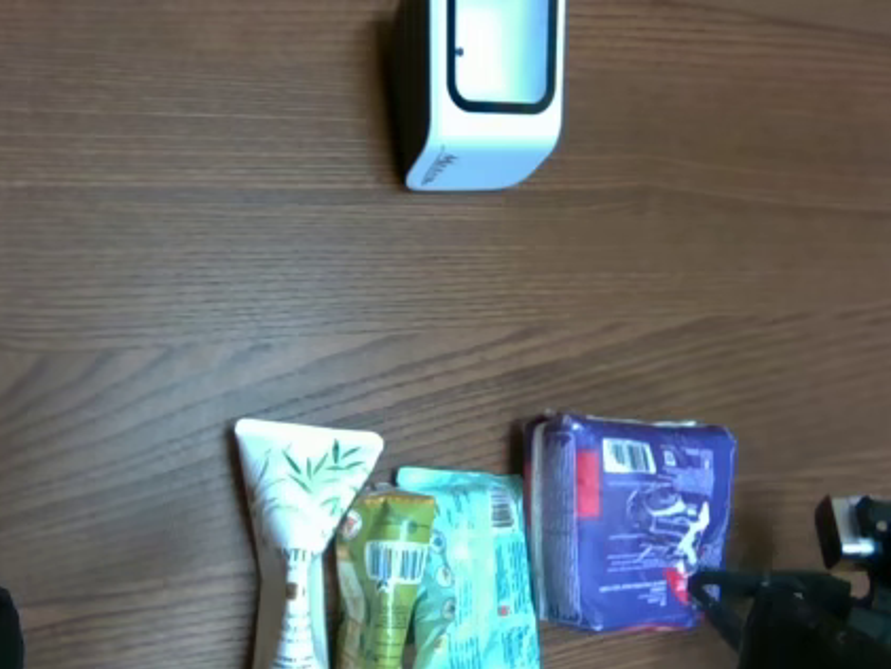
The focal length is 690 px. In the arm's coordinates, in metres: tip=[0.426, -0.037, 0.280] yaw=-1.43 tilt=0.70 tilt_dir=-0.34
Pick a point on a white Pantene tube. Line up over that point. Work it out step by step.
White Pantene tube: pixel (307, 462)
Going straight down, the gripper lands at: (166, 525)
Gap right in the picture ≈ 0.069 m
Gap up in the picture ≈ 0.035 m
Picture right, in the arm's axes = (cos(yaw), sin(yaw)) = (cos(-1.43), sin(-1.43)) = (0.140, -0.990)
Picture up, in the arm's axes = (-sin(yaw), cos(yaw)) = (0.990, 0.140)
Move = gap right × picture right + gap up × picture up = 0.069 × (0.140, -0.990) + 0.035 × (0.990, 0.140) = (0.044, -0.063) m
Target = tip + move = (0.426, -0.037) + (0.044, -0.063) = (0.470, -0.100) m
Distance to move = √(0.044² + (-0.063)²) = 0.077 m
Lined up before the move (within 0.02 m)? 0.077 ≥ 0.02, so no
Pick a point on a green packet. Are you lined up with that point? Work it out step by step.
Green packet: pixel (477, 636)
Going straight down, the gripper lands at: (166, 525)
Gap right in the picture ≈ 0.160 m
Gap up in the picture ≈ -0.058 m
Picture right, in the arm's axes = (cos(yaw), sin(yaw)) = (cos(-1.43), sin(-1.43)) = (0.140, -0.990)
Picture up, in the arm's axes = (-sin(yaw), cos(yaw)) = (0.990, 0.140)
Move = gap right × picture right + gap up × picture up = 0.160 × (0.140, -0.990) + (-0.058) × (0.990, 0.140) = (-0.035, -0.167) m
Target = tip + move = (0.426, -0.037) + (-0.035, -0.167) = (0.391, -0.204) m
Distance to move = √((-0.035)² + (-0.167)²) = 0.171 m
Lined up (within 0.02 m)? 0.171 ≥ 0.02, so no
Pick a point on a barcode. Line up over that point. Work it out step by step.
Barcode: pixel (396, 559)
Going straight down, the gripper lands at: (166, 525)
Gap right in the picture ≈ 0.106 m
Gap up in the picture ≈ -0.014 m
Picture right, in the arm's axes = (cos(yaw), sin(yaw)) = (cos(-1.43), sin(-1.43)) = (0.140, -0.990)
Picture up, in the arm's axes = (-sin(yaw), cos(yaw)) = (0.990, 0.140)
Move = gap right × picture right + gap up × picture up = 0.106 × (0.140, -0.990) + (-0.014) × (0.990, 0.140) = (0.001, -0.107) m
Target = tip + move = (0.426, -0.037) + (0.001, -0.107) = (0.427, -0.144) m
Distance to move = √(0.001² + (-0.107)²) = 0.107 m
Lined up before the move (within 0.02 m)? 0.107 ≥ 0.02, so no
